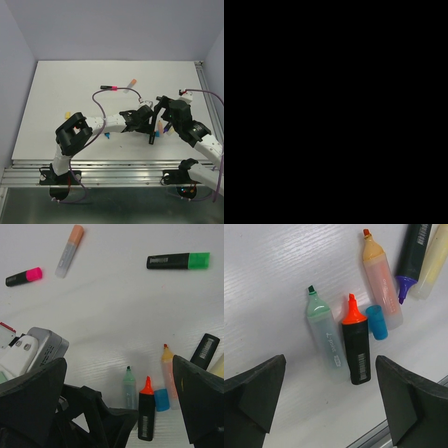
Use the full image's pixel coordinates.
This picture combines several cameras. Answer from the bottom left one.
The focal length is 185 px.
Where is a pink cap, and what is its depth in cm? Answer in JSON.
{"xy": [34, 273], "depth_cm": 41.4}
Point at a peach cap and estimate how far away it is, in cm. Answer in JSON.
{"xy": [75, 233], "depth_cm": 39.1}
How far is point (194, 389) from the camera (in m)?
0.102
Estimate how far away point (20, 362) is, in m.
0.148
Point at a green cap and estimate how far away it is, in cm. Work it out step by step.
Pixel: (199, 260)
Endpoints: (188, 261), (209, 261)
Size in pixels = 209 - 188 = 21 px
Real size: about 3.2 cm
Distance = focal length * real size / size in pixels = 185 * 3.2 / 21 = 28.2 cm
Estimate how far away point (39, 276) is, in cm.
41.7
